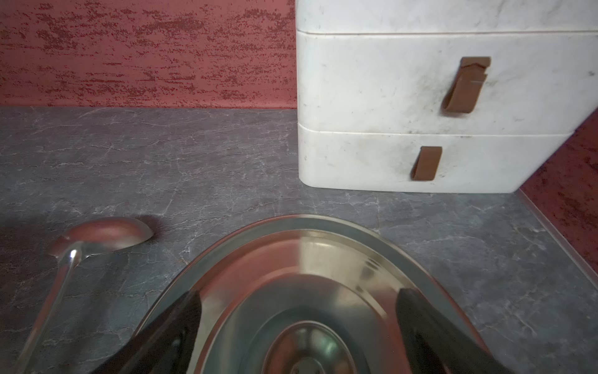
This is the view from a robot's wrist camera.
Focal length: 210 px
The camera sees the spoon at column 102, row 235 at a depth of twenty centimetres.
Seen from the wrist camera, the spoon at column 102, row 235 is offset from the fingertips by eighteen centimetres left.
Your fingertips get to the lid at column 322, row 16 if you move the hand two centimetres right, twelve centimetres up and thirteen centimetres forward.
Taken left-right from the claw, the handle at column 69, row 261 is located twenty-two centimetres left.
The handle at column 69, row 261 lies ahead of the gripper tips, along the gripper axis, by eight centimetres.
